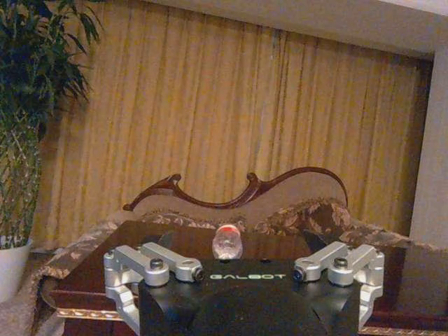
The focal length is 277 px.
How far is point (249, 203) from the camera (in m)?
2.083
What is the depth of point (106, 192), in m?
2.456
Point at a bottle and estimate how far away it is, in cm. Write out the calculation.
Location: (226, 243)
Endpoints: (212, 242), (241, 242)
Apparent span = 241 - 212 = 29 px
Physical span: about 6.7 cm
Distance from the camera = focal length * physical span / apparent span = 277 * 6.7 / 29 = 64.0 cm
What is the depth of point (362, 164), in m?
2.791
